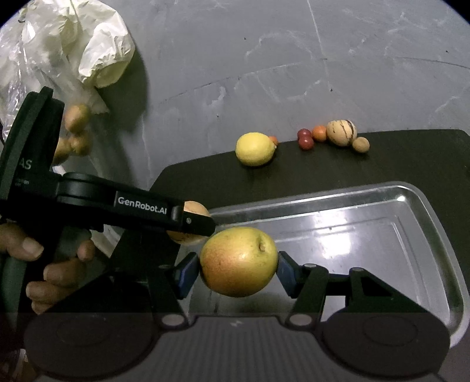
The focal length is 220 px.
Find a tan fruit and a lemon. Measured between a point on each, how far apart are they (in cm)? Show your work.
Tan fruit: pixel (238, 259), depth ≈ 11.7 cm
Lemon: pixel (255, 149), depth ≈ 31.9 cm
Offset in the image plane ≈ 11.6 cm
Depth offset = 31.9 − 11.7 = 20.2 cm
Total distance = √(offset in the image plane² + depth offset²) = √(11.6² + 20.2²) = 23.3 cm
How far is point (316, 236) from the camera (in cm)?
22.4
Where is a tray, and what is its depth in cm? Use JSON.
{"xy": [385, 228], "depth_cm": 19.7}
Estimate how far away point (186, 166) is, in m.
0.44
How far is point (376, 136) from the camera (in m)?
0.32
